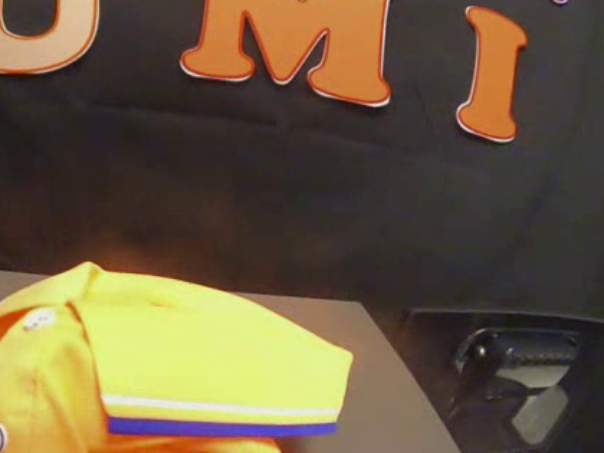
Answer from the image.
How far off is the spot at (x=42, y=49) from the spot at (x=305, y=248)?
(A) 0.630 m
(B) 1.853 m
(C) 1.080 m
(D) 0.367 m
A
How far off is the spot at (x=225, y=12) from the spot at (x=459, y=271)?
(A) 0.756 m
(B) 1.606 m
A
How far off is the spot at (x=0, y=262) from the spot at (x=148, y=82)?
(A) 0.505 m
(B) 2.372 m
(C) 1.094 m
(D) 5.144 m
A
